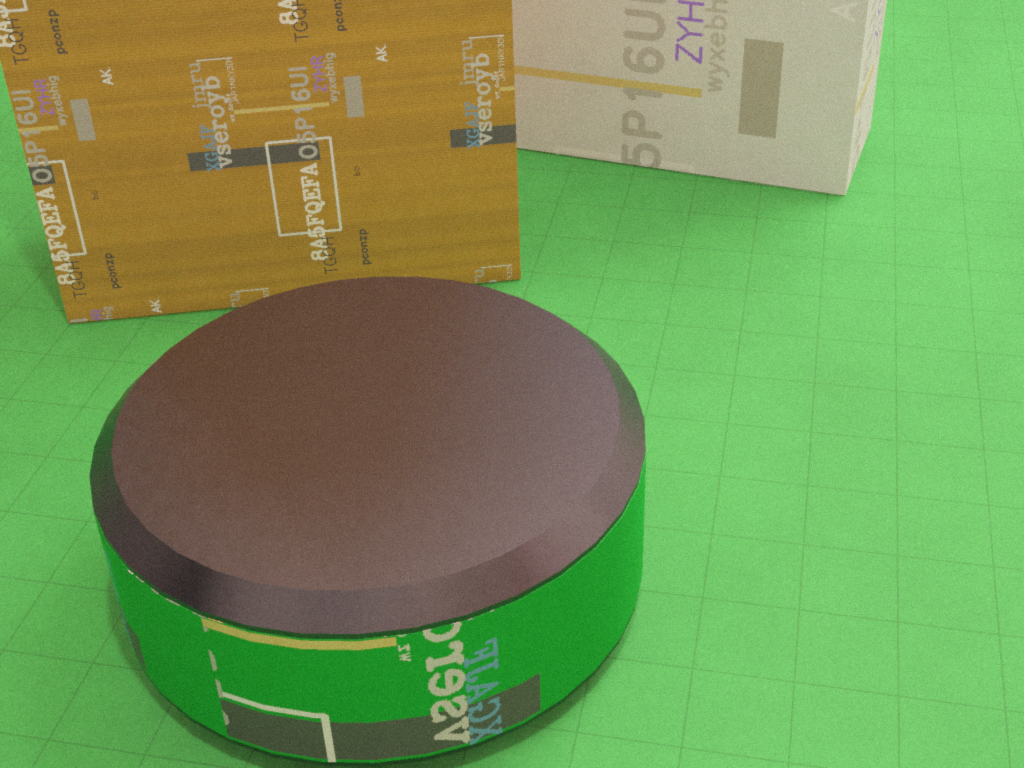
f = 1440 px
**Question:** I need to know if the can seen at (374,518) is closer than 140 mm to the camera. Answer yes or no.
**Answer:** no

**Question:** Work out how much farther the point at (959,12) lies from the camera than the point at (303,651) does. (in mm) Reply in plain English.
**Answer:** Seen from the camera, the point at (959,12) lies further off than the point at (303,651) by about 232 mm.

**Question:** Depth comparison between the point at (297,140) and the point at (350,420): which is farther? Reply in plain English.
**Answer:** Seen from the camera, of the point at (297,140) and the point at (350,420) the further one is the point at (297,140).

**Question:** How far is the point at (358,148) from me, looking through this camera? (in mm) Reply in plain English.
**Answer:** In camera coordinates, the point at (358,148) has a depth of 289 mm.

**Question:** Pick the nearer of the point at (478,618) and the point at (839,137). Reply in plain English.
**Answer:** Of the two, the point at (478,618) and the point at (839,137), the one nearest the camera is the point at (478,618).

